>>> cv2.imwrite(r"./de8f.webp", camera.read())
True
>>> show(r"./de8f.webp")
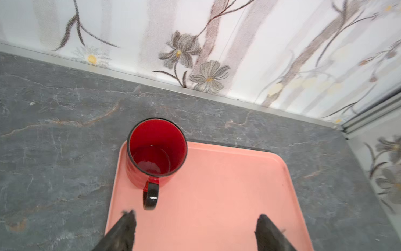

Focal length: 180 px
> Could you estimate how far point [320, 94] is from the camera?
57.3 centimetres
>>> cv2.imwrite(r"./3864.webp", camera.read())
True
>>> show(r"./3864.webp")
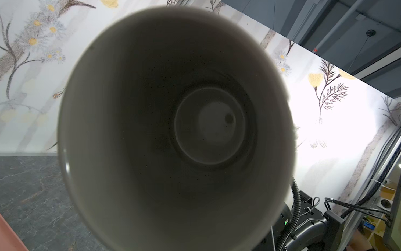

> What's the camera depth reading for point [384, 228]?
52.2 centimetres
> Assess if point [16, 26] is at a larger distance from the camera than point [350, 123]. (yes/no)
No
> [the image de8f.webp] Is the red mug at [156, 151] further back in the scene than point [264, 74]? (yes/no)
No
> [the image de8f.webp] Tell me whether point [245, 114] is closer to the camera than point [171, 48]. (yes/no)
No
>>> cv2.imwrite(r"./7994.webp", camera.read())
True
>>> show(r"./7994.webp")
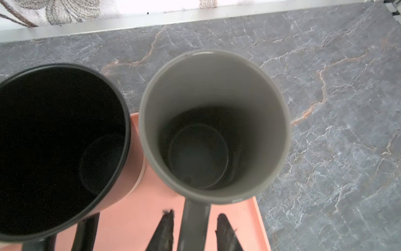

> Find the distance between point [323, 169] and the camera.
21.7 centimetres
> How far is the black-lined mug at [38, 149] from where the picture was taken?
12.5 centimetres
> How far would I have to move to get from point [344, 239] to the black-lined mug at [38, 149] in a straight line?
29.0 centimetres
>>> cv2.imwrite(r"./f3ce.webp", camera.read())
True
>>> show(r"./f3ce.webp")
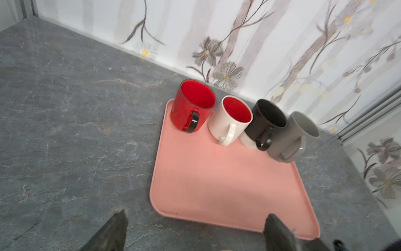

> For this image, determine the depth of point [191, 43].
55.4 centimetres
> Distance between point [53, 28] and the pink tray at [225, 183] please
56.2 centimetres
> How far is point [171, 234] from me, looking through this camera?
29.1 centimetres
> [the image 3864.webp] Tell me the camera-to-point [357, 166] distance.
68.7 centimetres
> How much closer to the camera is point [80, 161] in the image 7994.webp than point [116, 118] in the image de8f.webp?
18.2 centimetres
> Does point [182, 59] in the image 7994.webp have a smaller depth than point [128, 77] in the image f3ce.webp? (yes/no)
Yes
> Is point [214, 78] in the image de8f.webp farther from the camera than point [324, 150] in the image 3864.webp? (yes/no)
No
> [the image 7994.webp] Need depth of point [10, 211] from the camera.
9.3 centimetres
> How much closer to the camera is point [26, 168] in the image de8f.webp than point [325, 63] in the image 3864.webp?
49.5 centimetres
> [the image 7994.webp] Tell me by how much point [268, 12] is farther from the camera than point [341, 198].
9.1 centimetres
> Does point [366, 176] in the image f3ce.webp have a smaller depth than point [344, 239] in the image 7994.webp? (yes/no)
No
